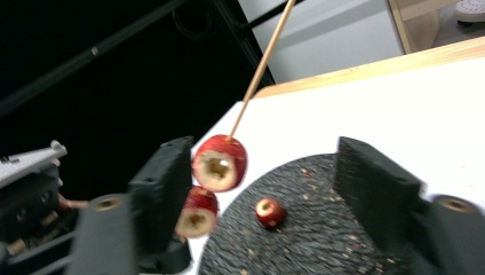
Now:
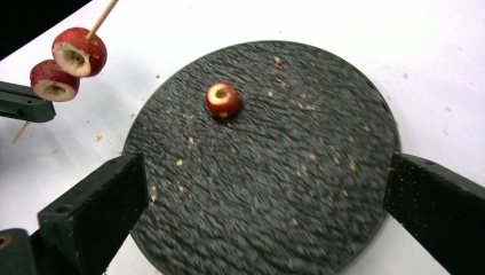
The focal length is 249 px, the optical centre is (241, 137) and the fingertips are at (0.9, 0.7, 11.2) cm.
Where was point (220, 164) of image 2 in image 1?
[277, 266]
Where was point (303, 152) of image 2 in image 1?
[345, 236]
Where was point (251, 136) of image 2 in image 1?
[298, 235]
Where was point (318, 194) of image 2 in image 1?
[368, 269]
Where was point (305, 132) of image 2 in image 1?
[342, 219]
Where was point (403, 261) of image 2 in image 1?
out of view
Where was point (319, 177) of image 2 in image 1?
[364, 253]
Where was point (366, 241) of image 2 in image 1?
out of view
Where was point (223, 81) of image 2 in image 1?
[267, 198]
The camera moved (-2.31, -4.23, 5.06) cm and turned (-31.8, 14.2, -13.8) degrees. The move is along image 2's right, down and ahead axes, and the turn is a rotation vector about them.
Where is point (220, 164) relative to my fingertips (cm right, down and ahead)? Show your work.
In image 1: (277, 266)
Lens distortion: small
With the camera's turn undone = (277, 266) rotated by (31.8, -14.2, 13.8) degrees = (201, 116)
Parallax in y = 116 − 164 = -48 px
Pixels from centre = 116 − 137 = -21 px
Depth = (focal length × move down − pixels from centre × move ahead) / parallax = (249 × (-4.23) − (-21) × 5.06) / (-48) = (-1053.27 − (-106.26)) / (-48) = -947.01 / (-48) = 19.7 cm
Right of the camera = (x − centre x) × depth / focal length = (220 − 241) × 19.7 / 249 = -1.7 cm
Down from the camera = (y − centre y) × depth / focal length = (164 − 137) × 19.7 / 249 = 2.1 cm
From the fingertips = (right, down, depth) − fingertips = (-1.7, 2.1, 19.7) − (0.9, 0.7, 11.2) = (-2.6, 1.4, 8.5) cm
Between the fingers? no
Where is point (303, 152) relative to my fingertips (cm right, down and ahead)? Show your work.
In image 1: (345, 236)
Lens distortion: small
With the camera's turn undone = (345, 236) rotated by (31.8, -14.2, 13.8) degrees = (266, 104)
Parallax in y = 104 − 152 = -48 px
Pixels from centre = 104 − 137 = -33 px
Depth = (focal length × move down − pixels from centre × move ahead) / parallax = (249 × (-4.23) − (-33) × 5.06) / (-48) = (-1053.27 − (-166.98)) / (-48) = -886.29 / (-48) = 18.5 cm
Right of the camera = (x − centre x) × depth / focal length = (303 − 241) × 18.5 / 249 = 4.6 cm
Down from the camera = (y − centre y) × depth / focal length = (152 − 137) × 18.5 / 249 = 1.1 cm
From the fingertips = (right, down, depth) − fingertips = (4.6, 1.1, 18.5) − (0.9, 0.7, 11.2) = (3.7, 0.4, 7.3) cm
Between the fingers? no
